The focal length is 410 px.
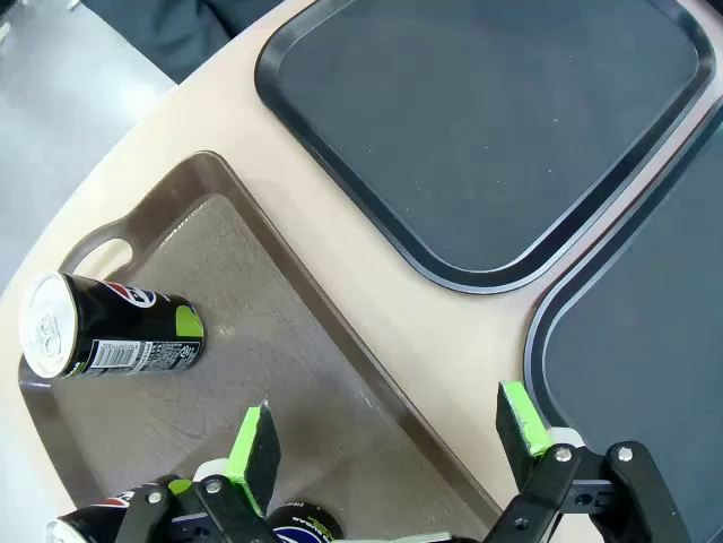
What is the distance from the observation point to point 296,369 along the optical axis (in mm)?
248

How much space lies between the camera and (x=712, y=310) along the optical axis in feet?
0.699

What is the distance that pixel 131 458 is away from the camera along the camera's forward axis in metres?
0.261

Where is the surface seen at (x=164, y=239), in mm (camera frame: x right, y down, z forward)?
(-151, -39, 273)

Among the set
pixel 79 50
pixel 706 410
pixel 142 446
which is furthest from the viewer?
pixel 79 50

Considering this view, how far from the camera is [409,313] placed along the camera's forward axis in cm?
24.5

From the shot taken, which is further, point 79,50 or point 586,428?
point 79,50

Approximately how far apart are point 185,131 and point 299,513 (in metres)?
0.288

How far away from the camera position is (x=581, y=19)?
0.247 m

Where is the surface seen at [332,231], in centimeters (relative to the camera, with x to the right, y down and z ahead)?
(-2.4, -3.9, 25.7)

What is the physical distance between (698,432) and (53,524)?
400mm

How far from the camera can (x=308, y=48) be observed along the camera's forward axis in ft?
0.902

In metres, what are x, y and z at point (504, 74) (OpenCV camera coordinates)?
(0.096, -0.155, 0.251)

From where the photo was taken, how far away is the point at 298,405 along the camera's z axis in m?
0.246

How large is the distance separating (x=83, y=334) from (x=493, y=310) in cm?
22.1

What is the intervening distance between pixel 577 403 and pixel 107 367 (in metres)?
0.267

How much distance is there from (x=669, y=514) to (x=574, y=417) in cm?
17.5

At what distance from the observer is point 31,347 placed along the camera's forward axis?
15.1 centimetres

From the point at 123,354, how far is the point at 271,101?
201mm

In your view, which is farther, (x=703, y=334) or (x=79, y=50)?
(x=79, y=50)

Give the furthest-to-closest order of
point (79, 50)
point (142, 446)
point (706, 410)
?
point (79, 50) > point (142, 446) > point (706, 410)

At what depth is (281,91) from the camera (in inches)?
10.78
